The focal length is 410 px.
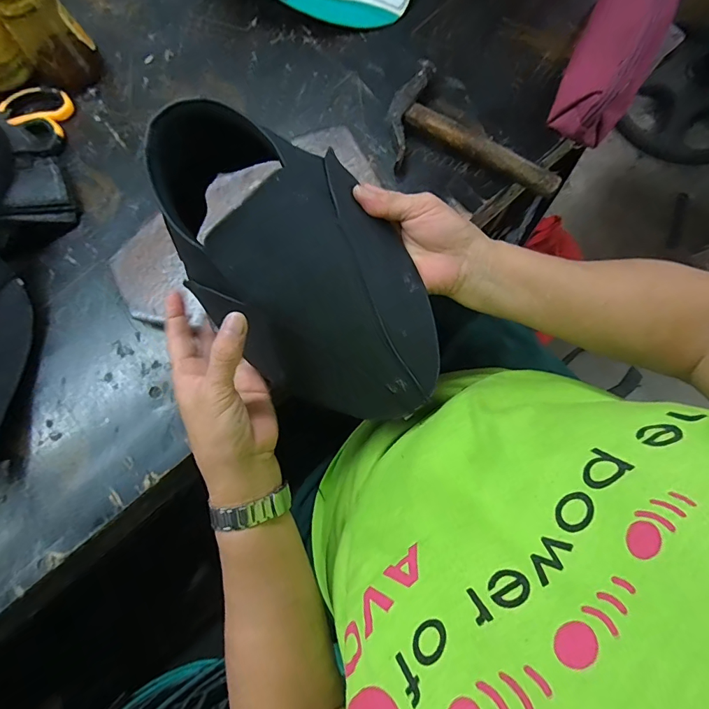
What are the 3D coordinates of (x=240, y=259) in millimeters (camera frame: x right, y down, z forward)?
(-79, -66, 283)

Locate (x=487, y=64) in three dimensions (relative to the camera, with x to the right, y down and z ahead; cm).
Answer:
(14.5, -31.8, 45.3)

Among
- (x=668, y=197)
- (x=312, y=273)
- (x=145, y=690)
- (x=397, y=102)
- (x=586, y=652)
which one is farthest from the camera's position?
(x=668, y=197)

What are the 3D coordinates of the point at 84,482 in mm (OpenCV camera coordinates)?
(-242, 115, 371)

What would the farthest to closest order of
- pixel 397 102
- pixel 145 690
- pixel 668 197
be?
pixel 668 197 > pixel 145 690 > pixel 397 102

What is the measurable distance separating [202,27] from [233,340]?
1.373 feet

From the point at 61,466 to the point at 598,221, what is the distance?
1.371 metres

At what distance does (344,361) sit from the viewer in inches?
12.83

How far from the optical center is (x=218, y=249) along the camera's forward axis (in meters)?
0.280

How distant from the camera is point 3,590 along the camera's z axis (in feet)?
1.166

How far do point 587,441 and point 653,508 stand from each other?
5.2 cm

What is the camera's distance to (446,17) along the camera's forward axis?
46.3cm

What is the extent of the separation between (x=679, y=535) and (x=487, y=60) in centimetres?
49.0

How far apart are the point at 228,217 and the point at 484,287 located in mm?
206

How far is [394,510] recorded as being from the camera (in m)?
0.291

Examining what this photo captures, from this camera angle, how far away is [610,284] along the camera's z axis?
31.8 cm

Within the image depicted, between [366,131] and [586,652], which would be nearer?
[586,652]

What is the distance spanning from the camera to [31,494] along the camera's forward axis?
0.374m

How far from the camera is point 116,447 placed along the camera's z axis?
0.377 metres

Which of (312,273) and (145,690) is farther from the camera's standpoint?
(145,690)

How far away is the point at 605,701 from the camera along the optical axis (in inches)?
6.01

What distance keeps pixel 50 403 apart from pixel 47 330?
2.78 inches

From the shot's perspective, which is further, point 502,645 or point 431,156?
point 431,156
